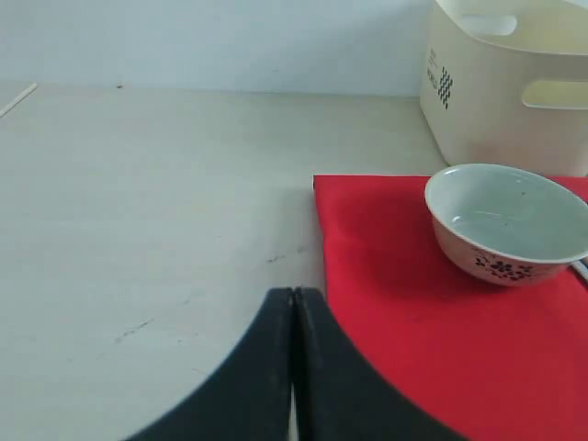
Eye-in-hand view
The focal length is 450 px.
1. Which way should the end effector shift to line up with the cloth at column 442, row 349, left or right?
Right.
2. Forward gap along the approach axis between gripper tips and the bin at column 514, row 93?
32.4 cm.
3. How much more must the gripper move forward for its fingers to be level with the bowl at column 510, row 226?
25.9 cm.
4. Approach-axis distance from fingertips to the cloth at column 442, row 349, please.
15.0 cm.
5. Lining up with the bin at column 514, row 93 — what's the left/right and up/down move for the gripper?
20.1 cm to the right, 1.7 cm up.
6. Please report the left/right offset of the bowl at column 510, row 226 from the gripper.
18.6 cm to the right.
